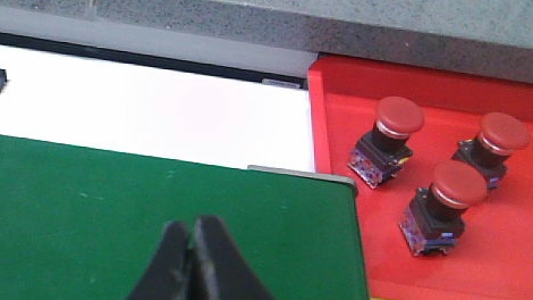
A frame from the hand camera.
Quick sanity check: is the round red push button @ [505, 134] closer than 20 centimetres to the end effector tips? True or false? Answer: false
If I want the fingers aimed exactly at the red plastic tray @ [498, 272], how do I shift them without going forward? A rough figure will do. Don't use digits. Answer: right twenty-three centimetres, down twenty centimetres
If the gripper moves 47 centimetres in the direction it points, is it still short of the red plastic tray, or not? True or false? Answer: false
